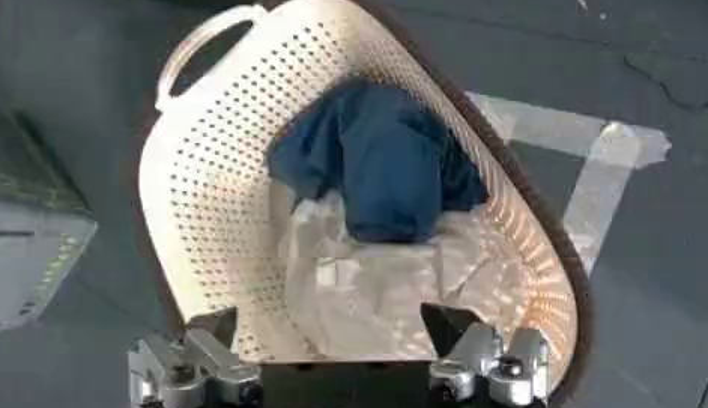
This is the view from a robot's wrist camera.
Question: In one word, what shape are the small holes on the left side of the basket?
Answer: Round

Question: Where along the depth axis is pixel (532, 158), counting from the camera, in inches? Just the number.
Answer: 22.1

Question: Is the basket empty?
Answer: No, there is fabric inside the basket.

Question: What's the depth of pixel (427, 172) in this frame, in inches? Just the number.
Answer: 20.3

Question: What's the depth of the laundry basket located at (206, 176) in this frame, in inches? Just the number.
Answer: 22.7

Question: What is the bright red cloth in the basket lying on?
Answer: The cloth is dark blue rather than red, and it is lying on some whitish material in the basket.

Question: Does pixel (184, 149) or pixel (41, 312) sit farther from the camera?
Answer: pixel (41, 312)

